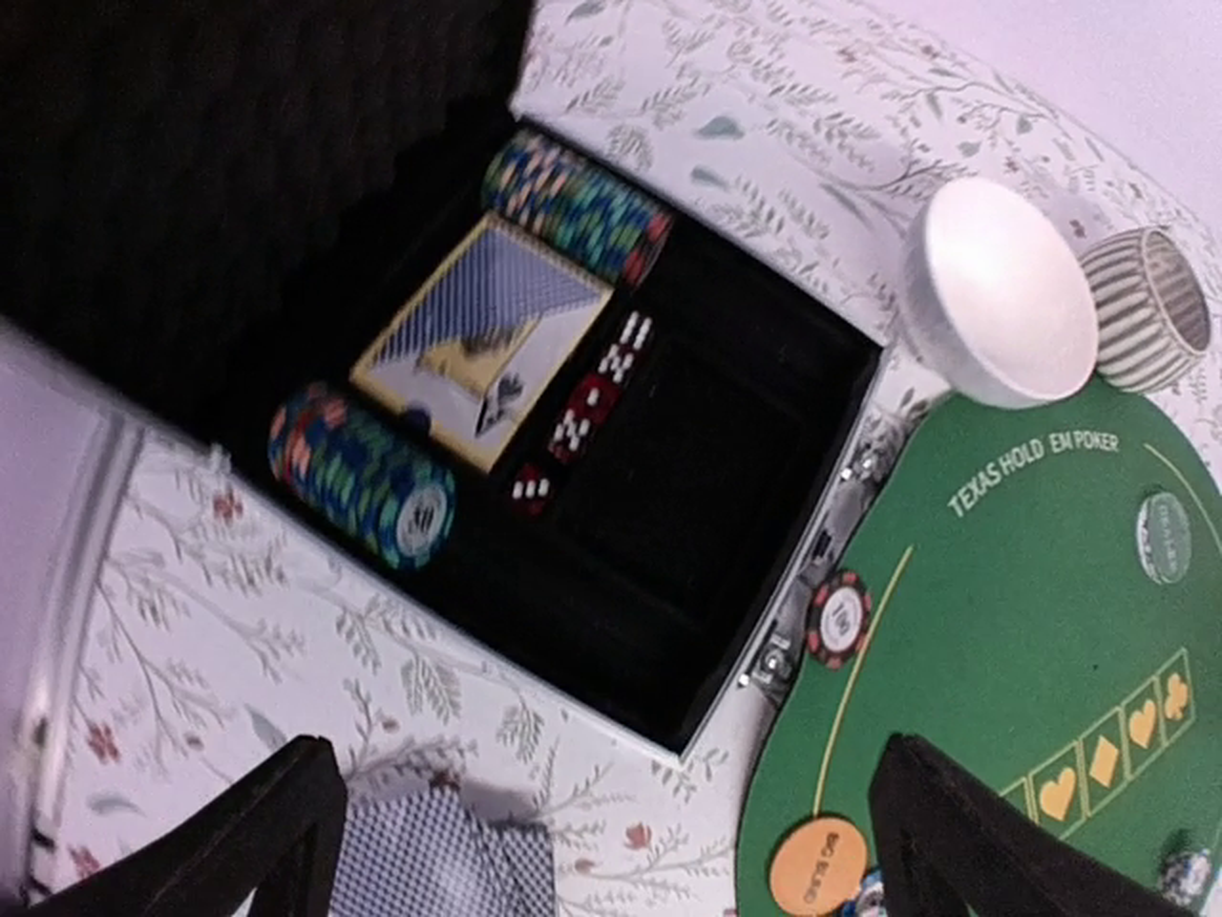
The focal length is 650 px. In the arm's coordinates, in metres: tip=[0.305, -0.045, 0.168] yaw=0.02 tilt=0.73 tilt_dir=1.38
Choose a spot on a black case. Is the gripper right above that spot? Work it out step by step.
Black case: pixel (239, 180)
Where the gripper would land: (543, 696)
Gap right in the picture ≈ -0.096 m
Gap up in the picture ≈ 0.139 m
Picture right, in the arm's axes = (cos(yaw), sin(yaw)) = (cos(0.02), sin(0.02)) = (1.000, 0.020)
Picture up, in the arm's axes = (-sin(yaw), cos(yaw)) = (-0.020, 1.000)
Move = gap right × picture right + gap up × picture up = -0.096 × (1.000, 0.020) + 0.139 × (-0.020, 1.000) = (-0.099, 0.137) m
Target = tip + move = (0.305, -0.045) + (-0.099, 0.137) = (0.206, 0.092) m
Distance to move = √((-0.099)² + 0.137²) = 0.169 m
Lined up (within 0.02 m)? 0.169 ≥ 0.02, so no
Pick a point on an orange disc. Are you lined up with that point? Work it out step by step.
Orange disc: pixel (821, 860)
Where the gripper would land: (543, 696)
Gap right in the picture ≈ 0.123 m
Gap up in the picture ≈ -0.086 m
Picture right, in the arm's axes = (cos(yaw), sin(yaw)) = (cos(0.02), sin(0.02)) = (1.000, 0.020)
Picture up, in the arm's axes = (-sin(yaw), cos(yaw)) = (-0.020, 1.000)
Move = gap right × picture right + gap up × picture up = 0.123 × (1.000, 0.020) + (-0.086) × (-0.020, 1.000) = (0.125, -0.084) m
Target = tip + move = (0.305, -0.045) + (0.125, -0.084) = (0.430, -0.129) m
Distance to move = √(0.125² + (-0.084)²) = 0.151 m
Lined up (within 0.02 m)? 0.151 ≥ 0.02, so no
